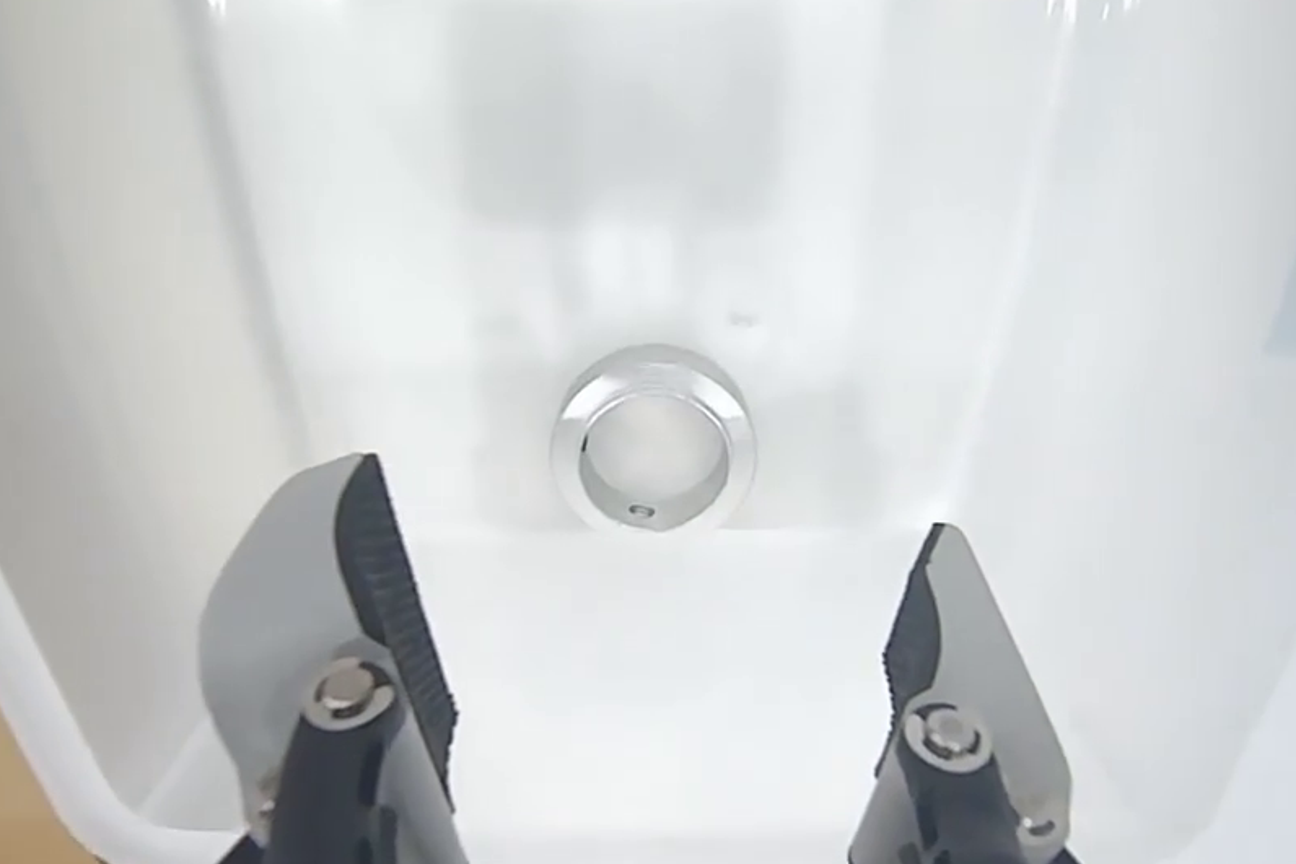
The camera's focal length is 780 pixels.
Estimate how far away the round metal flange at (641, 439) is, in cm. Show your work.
Real size ≈ 4.8 cm
Opposite edges: (552, 439), (754, 439)
Apparent size = 754 − 552 = 202 px
Depth = focal length × real size ÷ apparent size = 780 × 4.8 ÷ 202 = 18.5 cm
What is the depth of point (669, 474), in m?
0.20
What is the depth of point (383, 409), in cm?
19.4
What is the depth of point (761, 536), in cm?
21.6
